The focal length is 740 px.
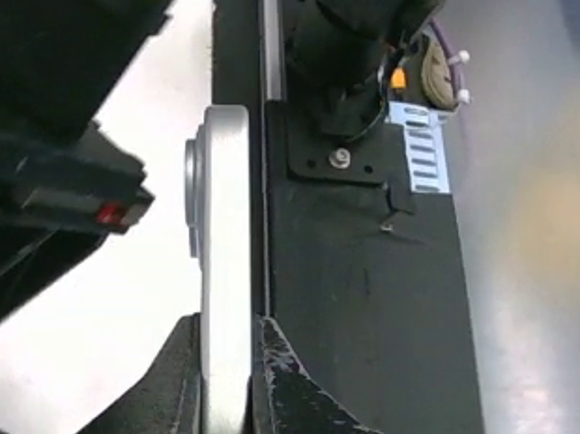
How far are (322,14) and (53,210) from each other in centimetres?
32.3

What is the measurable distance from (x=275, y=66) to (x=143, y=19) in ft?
1.197

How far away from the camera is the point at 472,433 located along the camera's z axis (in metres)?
0.441

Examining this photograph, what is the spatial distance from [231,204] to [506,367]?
39.2cm

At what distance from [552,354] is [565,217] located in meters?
0.107

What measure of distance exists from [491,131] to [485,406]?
0.681 feet

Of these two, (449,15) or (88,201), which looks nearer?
(88,201)

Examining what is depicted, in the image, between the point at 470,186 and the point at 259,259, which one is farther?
the point at 470,186

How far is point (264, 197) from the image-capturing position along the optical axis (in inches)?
18.94

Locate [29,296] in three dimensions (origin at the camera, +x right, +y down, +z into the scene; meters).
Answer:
(-0.082, 0.025, 0.223)

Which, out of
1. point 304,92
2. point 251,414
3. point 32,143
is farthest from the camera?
point 304,92

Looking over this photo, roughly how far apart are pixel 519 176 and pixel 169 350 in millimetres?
465

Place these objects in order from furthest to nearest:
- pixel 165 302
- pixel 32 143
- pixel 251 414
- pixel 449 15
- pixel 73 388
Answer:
pixel 449 15
pixel 165 302
pixel 73 388
pixel 32 143
pixel 251 414

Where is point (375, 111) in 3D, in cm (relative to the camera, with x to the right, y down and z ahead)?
(5.8, -7.2, 51.7)

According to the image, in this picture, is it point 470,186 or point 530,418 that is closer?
point 530,418

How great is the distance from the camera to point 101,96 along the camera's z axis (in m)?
0.170

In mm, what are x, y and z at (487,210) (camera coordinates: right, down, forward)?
(136, -4, 521)

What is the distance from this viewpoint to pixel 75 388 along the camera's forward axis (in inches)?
15.40

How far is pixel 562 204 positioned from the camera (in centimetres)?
54.3

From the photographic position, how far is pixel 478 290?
489 mm

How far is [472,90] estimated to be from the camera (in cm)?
56.7

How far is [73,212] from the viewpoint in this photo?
0.187 m

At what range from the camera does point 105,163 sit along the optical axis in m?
0.180
